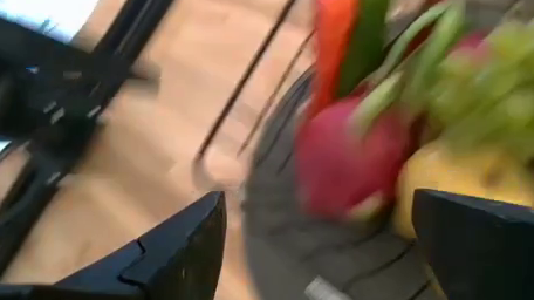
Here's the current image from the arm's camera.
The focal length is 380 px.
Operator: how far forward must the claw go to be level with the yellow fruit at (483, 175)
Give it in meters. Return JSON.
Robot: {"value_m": 0.100}
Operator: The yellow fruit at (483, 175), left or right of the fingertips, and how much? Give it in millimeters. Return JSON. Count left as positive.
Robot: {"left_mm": -102}
